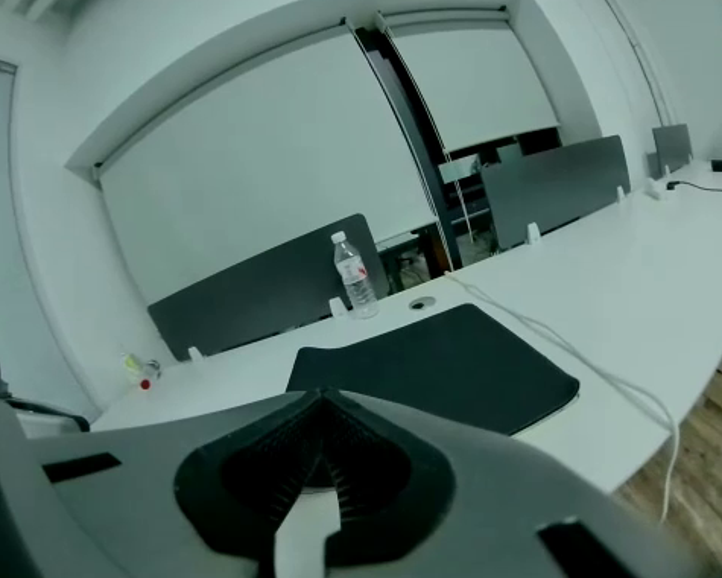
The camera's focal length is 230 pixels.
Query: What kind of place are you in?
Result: I'm in what looks like an office, with a long white desk and dark divider panels.
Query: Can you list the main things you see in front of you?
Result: I see a clear plastic bottle, a dark mat, a white cable, dark panels and pale window blinds.
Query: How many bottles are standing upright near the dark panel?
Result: Just one.
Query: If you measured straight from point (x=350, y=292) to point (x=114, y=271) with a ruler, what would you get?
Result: 1.022 m.
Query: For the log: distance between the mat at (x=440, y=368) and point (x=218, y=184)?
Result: 0.864 m.
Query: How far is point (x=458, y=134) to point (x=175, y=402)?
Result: 1.295 m.
